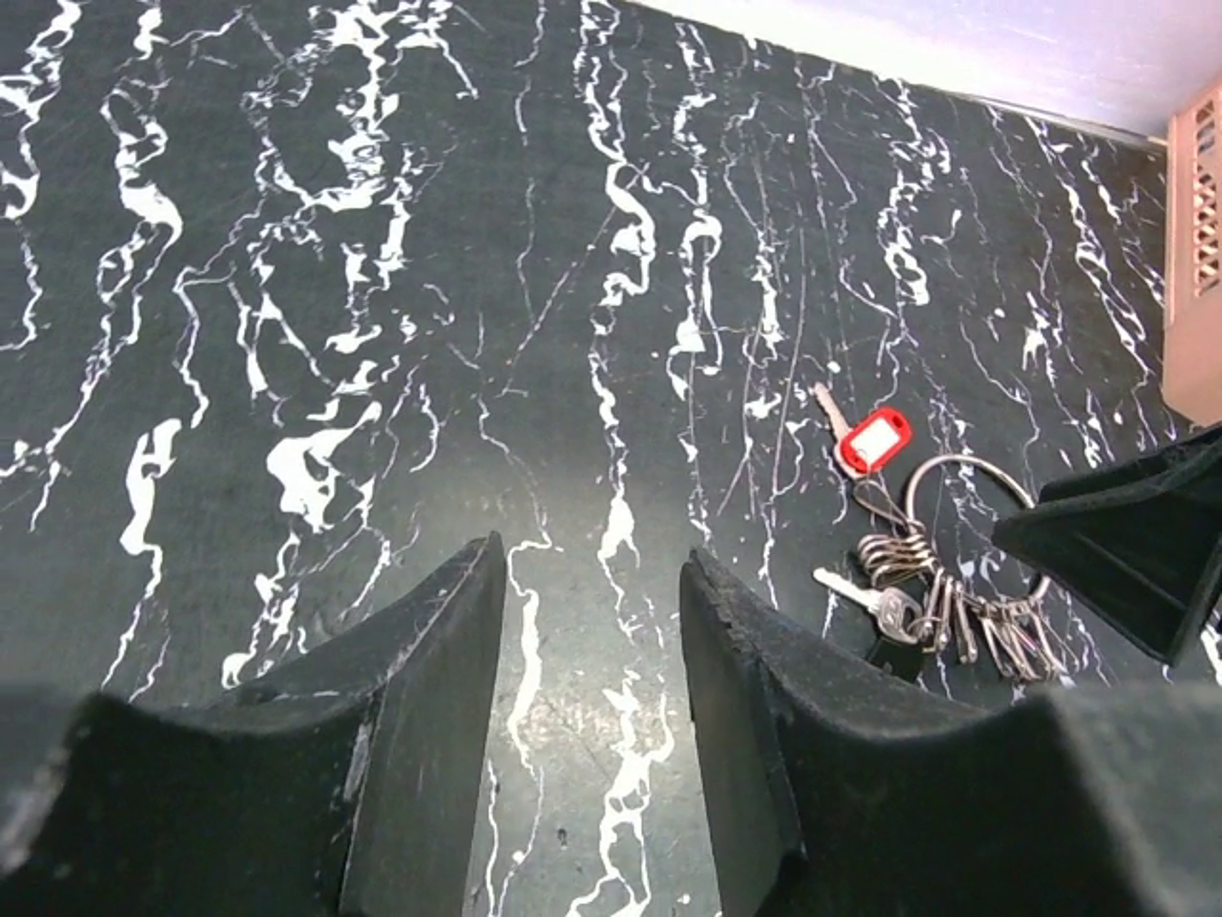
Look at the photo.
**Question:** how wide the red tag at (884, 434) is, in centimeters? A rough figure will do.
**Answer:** 2 centimeters

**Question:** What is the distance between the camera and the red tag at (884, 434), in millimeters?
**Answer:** 371 millimeters

